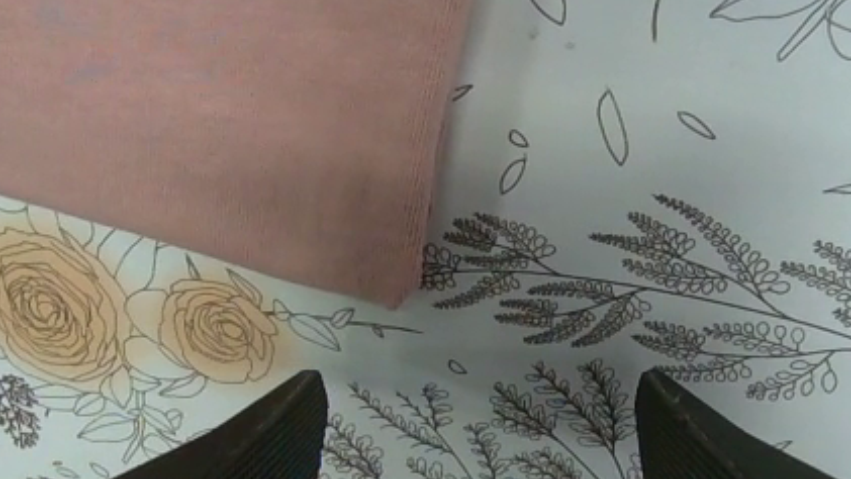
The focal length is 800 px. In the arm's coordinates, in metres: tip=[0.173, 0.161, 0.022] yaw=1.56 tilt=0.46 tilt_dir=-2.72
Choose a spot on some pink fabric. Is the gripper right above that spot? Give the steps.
Pink fabric: at (168, 17)
Going straight down, the gripper lands at: (491, 357)
Gap right in the image ≈ -0.051 m
Gap up in the image ≈ 0.065 m
Image right, in the arm's axes = (cos(yaw), sin(yaw)) = (cos(1.56), sin(1.56)) = (0.011, 1.000)
Image up, in the arm's axes = (-sin(yaw), cos(yaw)) = (-1.000, 0.011)
Move = gap right · image right + gap up · image up = -0.051 · (0.011, 1.000) + 0.065 · (-1.000, 0.011) = (-0.066, -0.050) m
New position = tip + move = (0.173, 0.161) + (-0.066, -0.050) = (0.107, 0.111) m
Length of the move = √((-0.066)² + (-0.050)²) = 0.083 m
Lined up (within 0.02 m)? 0.083 ≥ 0.02, so no
